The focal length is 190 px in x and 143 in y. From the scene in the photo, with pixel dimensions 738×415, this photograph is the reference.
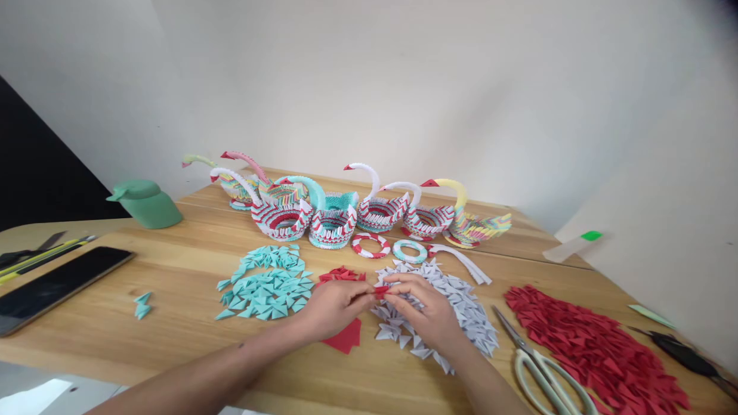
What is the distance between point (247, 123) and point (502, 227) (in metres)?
0.930

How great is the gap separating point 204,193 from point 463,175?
0.937 m

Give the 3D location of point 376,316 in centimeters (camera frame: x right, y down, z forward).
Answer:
(1.1, 24.6, 32.0)

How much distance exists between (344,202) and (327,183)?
229mm

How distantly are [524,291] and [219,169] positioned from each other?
0.730 meters

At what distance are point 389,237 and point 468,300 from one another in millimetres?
251

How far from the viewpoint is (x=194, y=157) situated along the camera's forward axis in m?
0.450

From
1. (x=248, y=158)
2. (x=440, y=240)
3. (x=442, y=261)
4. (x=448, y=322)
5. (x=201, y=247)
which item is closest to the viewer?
(x=448, y=322)

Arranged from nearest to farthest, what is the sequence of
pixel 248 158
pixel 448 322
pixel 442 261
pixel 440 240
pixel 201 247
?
pixel 448 322
pixel 201 247
pixel 248 158
pixel 442 261
pixel 440 240

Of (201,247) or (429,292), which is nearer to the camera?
(429,292)

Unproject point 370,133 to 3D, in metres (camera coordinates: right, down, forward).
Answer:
(0.003, -0.350, 0.676)

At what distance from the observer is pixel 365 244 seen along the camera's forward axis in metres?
0.468

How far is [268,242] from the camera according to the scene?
407 mm

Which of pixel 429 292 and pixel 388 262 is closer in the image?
pixel 429 292

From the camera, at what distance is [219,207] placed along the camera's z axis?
1.622 ft

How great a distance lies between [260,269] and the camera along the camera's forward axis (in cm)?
34.9

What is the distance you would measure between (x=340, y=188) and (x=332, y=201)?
177 millimetres

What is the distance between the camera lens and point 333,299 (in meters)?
0.231

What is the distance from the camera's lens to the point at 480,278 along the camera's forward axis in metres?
0.450

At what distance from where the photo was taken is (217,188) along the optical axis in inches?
22.72

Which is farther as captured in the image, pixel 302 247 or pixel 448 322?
pixel 302 247

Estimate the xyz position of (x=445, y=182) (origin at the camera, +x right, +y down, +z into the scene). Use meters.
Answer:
(0.188, -0.083, 0.496)

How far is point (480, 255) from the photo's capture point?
580 mm
